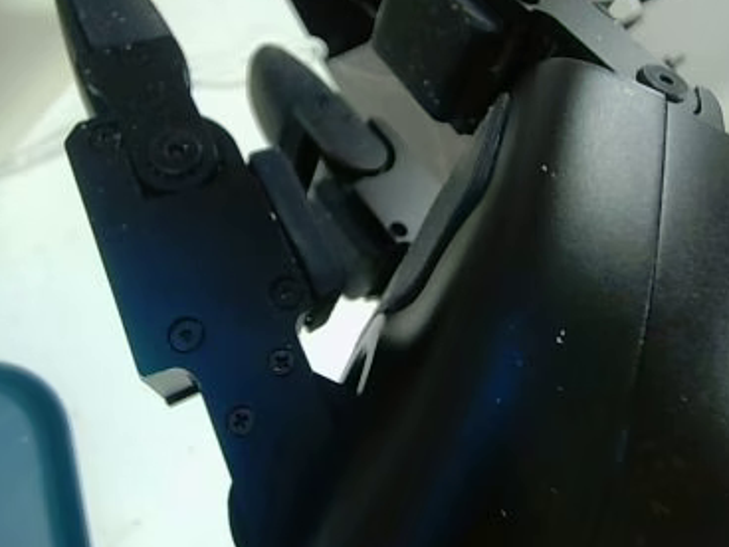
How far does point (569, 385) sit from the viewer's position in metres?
0.058

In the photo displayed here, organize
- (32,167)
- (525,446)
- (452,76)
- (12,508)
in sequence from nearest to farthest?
(525,446) < (452,76) < (12,508) < (32,167)

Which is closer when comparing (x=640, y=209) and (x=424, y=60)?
(x=640, y=209)

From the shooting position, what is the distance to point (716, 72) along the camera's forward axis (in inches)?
115.49

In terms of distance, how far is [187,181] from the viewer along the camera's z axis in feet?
0.254

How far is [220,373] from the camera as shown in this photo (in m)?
0.072

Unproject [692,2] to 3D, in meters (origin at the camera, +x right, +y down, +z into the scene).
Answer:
(1.690, -1.387, 2.933)

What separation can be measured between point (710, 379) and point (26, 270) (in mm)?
284

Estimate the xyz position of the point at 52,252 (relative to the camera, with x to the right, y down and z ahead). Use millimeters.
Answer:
(-151, -10, 286)

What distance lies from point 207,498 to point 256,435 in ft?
0.895

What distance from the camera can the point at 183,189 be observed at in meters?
0.077

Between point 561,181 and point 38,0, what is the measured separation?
0.439 ft

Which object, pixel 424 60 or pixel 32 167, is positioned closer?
pixel 424 60

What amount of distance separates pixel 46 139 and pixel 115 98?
0.840 feet

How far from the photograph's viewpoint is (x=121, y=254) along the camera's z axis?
0.243 feet

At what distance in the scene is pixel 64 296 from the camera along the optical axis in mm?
285

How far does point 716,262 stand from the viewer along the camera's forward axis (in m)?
0.066

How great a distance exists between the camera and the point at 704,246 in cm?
6.6

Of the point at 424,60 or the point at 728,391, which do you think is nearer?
the point at 728,391

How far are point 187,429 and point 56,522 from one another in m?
0.080

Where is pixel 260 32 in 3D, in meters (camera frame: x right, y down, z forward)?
(-0.093, -0.215, 0.510)

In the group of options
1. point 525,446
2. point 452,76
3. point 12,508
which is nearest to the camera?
point 525,446
